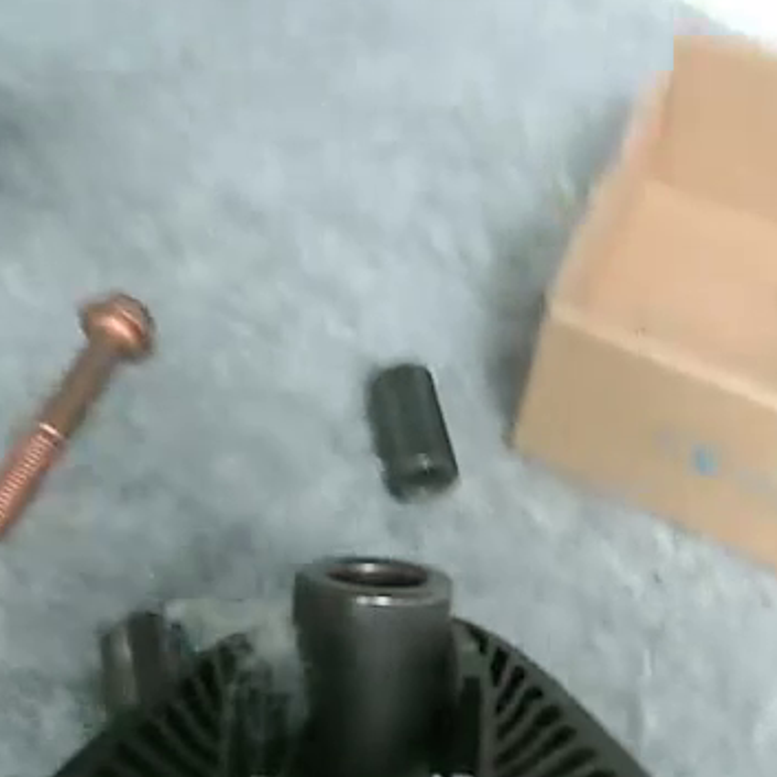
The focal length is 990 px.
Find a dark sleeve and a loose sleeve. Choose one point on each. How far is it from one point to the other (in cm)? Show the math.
Dark sleeve: at (359, 775), depth ≈ 11.5 cm
Loose sleeve: at (410, 430), depth ≈ 24.7 cm
Difference in the image plane ≈ 4.4 cm
Depth difference = 24.7 - 11.5 = 13.2 cm
Total distance = √(difference in the image plane² + depth difference²) = √(4.4² + 13.2²) = 13.9 cm
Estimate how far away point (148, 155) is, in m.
0.318
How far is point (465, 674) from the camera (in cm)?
11.6
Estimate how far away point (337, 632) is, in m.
0.112
